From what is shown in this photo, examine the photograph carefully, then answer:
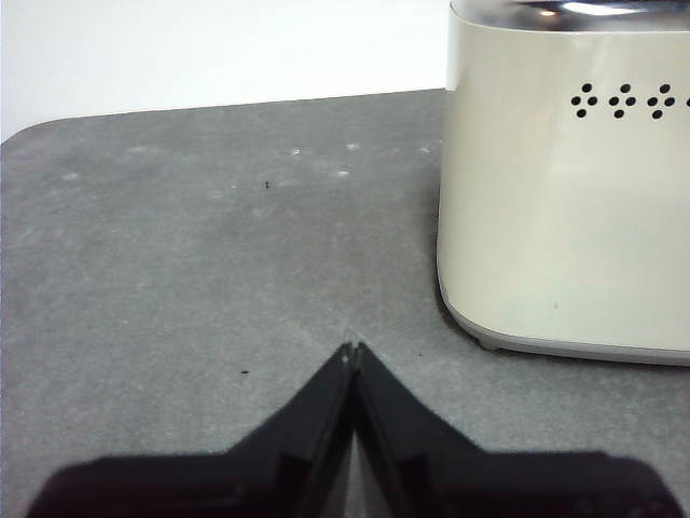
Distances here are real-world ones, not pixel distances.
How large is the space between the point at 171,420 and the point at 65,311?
0.138 metres

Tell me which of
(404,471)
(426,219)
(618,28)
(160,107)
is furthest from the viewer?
(160,107)

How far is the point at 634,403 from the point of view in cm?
24.4

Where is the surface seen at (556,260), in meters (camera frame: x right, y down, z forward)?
(0.092, 0.000, 0.221)

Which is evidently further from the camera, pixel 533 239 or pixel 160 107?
pixel 160 107

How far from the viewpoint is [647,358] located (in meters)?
0.248

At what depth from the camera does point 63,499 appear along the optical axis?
0.052m

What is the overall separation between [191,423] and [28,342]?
13.8cm

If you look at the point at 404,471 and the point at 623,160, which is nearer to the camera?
the point at 404,471

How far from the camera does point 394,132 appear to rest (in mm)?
577

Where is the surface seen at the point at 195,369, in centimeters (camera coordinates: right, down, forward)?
(-9.0, 6.3, 28.0)

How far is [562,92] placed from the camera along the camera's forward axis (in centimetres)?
18.1

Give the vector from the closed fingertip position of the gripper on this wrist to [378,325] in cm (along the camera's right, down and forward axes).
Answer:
(1.6, 1.4, 16.9)

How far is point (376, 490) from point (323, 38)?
0.669 m

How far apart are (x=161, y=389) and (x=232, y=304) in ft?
0.244

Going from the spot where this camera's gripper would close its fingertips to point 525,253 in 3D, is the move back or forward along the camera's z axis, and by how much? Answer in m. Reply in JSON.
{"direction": "forward", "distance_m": 0.091}

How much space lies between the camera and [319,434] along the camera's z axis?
0.085 meters

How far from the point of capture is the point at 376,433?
8.8cm

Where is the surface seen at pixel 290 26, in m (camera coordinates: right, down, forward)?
(-0.083, -0.311, 0.655)

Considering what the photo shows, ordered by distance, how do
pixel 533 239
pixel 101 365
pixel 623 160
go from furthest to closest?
pixel 101 365, pixel 533 239, pixel 623 160

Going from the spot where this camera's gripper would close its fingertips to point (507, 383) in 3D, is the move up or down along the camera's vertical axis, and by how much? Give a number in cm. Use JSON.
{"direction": "down", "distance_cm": 3.8}

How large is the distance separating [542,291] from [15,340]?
0.313 m

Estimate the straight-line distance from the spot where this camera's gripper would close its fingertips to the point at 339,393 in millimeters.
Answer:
33

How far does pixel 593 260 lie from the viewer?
217mm

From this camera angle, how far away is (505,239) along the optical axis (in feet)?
0.738

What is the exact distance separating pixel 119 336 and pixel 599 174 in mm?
280

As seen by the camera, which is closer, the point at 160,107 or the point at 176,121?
the point at 176,121
